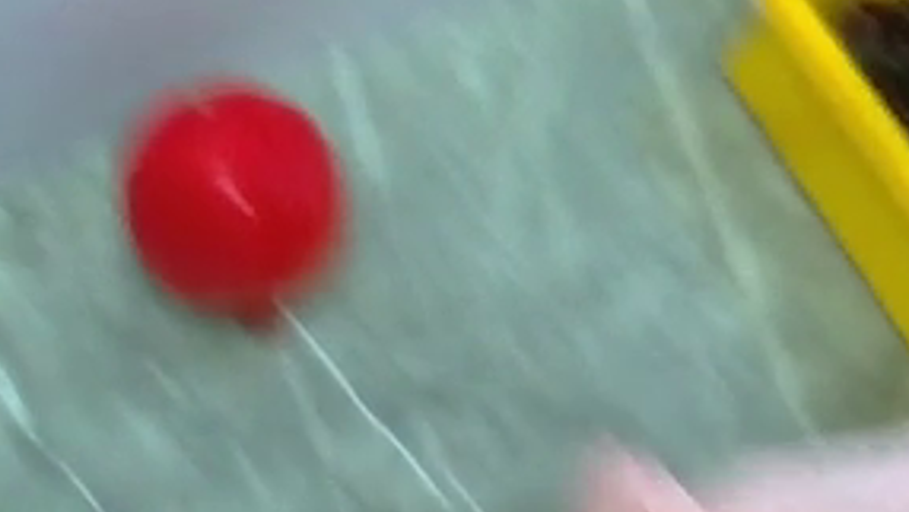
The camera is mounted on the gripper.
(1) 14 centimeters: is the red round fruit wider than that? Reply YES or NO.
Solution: NO
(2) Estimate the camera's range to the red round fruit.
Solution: The camera depth at the red round fruit is 39.0 centimeters.
